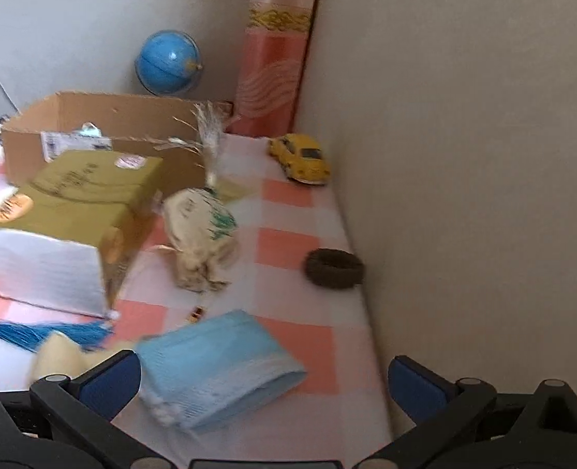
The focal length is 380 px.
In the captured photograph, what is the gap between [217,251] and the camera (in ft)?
0.869

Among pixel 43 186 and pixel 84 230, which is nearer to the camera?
pixel 84 230

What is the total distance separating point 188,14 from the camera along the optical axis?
1123 mm

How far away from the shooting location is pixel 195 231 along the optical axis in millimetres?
260

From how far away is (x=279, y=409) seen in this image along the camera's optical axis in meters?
0.193

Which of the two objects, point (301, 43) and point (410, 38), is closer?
point (410, 38)

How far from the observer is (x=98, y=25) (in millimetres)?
1094

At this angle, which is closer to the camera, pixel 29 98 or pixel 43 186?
pixel 43 186

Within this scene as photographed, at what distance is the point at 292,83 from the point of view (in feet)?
2.940

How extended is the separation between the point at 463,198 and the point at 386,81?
0.596 feet

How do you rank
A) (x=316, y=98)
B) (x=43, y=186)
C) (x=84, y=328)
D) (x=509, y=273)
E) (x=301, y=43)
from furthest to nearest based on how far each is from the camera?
(x=301, y=43) > (x=316, y=98) > (x=43, y=186) > (x=84, y=328) > (x=509, y=273)

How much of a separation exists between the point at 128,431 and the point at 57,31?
4.782 feet

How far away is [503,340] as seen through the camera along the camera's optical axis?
13.8cm

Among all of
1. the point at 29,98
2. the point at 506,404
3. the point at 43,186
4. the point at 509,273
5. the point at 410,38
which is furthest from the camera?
the point at 29,98

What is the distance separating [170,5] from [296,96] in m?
0.625

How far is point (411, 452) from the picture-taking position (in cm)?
5.8

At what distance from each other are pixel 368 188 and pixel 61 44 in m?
1.347

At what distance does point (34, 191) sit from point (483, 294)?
27.6 cm

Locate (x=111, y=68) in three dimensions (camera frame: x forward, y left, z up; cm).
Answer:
(118.8, 61.9, 60.8)

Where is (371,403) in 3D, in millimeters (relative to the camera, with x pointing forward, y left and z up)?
(209, -50, -98)

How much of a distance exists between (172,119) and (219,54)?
0.916m

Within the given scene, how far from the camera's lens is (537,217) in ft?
0.427

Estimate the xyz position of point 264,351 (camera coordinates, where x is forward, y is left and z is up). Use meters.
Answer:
(0.192, 0.012, -0.060)
